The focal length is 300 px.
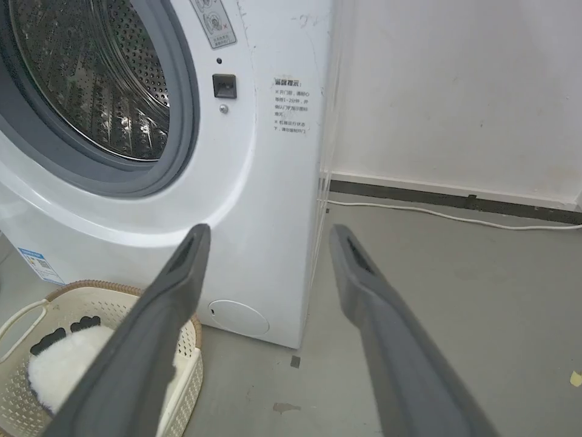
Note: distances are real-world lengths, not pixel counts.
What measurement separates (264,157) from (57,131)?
0.392m

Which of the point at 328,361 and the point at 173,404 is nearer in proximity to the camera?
the point at 173,404

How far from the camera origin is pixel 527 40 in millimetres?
640

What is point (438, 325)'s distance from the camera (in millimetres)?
638

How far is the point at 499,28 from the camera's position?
0.639 metres

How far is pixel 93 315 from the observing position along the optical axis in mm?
533

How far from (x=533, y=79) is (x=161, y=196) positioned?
0.789 m

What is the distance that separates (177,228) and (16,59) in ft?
1.137

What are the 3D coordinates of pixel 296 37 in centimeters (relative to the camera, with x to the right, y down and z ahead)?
(0.4, -14.6, 25.0)

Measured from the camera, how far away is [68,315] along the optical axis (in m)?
0.501

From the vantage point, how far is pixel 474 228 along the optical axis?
848 mm

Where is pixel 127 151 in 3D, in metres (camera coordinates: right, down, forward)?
(-0.280, -0.116, 0.497)

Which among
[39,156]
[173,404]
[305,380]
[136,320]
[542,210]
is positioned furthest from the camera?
[542,210]

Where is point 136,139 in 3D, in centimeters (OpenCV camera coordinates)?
(-26.8, -13.8, 50.6)

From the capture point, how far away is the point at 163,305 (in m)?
0.076

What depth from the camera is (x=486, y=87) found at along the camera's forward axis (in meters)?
0.702

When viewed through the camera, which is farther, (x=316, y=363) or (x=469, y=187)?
(x=469, y=187)

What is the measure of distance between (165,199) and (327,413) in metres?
0.451

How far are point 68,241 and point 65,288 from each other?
8.5 centimetres

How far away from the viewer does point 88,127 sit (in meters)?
0.504

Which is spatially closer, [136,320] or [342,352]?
[136,320]

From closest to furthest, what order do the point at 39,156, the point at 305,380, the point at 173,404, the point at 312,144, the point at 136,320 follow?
1. the point at 136,320
2. the point at 312,144
3. the point at 173,404
4. the point at 39,156
5. the point at 305,380

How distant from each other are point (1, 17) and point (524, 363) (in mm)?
1040
